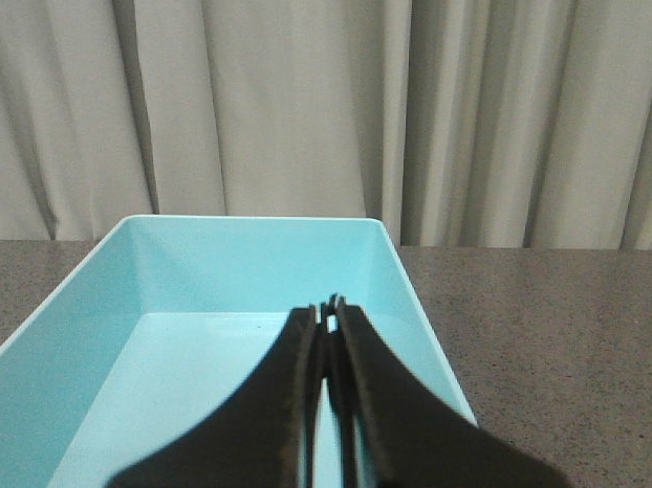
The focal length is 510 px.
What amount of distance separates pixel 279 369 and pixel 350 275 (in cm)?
41.8

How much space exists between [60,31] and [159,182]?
19.6 centimetres

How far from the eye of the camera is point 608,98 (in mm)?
639

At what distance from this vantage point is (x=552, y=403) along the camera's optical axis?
1.354ft

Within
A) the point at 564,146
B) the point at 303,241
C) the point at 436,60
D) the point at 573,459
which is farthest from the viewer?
the point at 564,146

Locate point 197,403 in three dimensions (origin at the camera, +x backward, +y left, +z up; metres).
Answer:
(-0.395, 0.097, -0.120)

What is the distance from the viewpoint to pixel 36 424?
1.020ft

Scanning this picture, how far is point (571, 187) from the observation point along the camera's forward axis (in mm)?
691

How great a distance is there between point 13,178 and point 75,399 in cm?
39.8

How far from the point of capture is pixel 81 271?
1.227 feet

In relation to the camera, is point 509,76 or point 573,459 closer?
point 573,459

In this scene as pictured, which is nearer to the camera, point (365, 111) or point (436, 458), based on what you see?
point (436, 458)

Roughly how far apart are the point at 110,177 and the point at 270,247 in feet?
0.872

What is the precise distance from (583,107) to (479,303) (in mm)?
302

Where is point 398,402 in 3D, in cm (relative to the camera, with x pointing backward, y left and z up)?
(-7.8, -1.1, -2.3)

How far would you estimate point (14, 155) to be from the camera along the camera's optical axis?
0.630 m

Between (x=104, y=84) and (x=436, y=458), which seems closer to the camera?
(x=436, y=458)

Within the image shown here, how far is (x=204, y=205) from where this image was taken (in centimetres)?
64.8

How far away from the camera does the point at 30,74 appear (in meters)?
0.598

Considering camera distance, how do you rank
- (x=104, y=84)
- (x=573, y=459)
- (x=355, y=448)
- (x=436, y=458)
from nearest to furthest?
(x=436, y=458) → (x=355, y=448) → (x=573, y=459) → (x=104, y=84)

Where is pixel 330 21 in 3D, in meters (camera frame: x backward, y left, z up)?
(-0.582, -0.005, 0.256)

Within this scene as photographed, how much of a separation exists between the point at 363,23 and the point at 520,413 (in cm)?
45.3

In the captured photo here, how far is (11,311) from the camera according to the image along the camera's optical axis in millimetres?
514
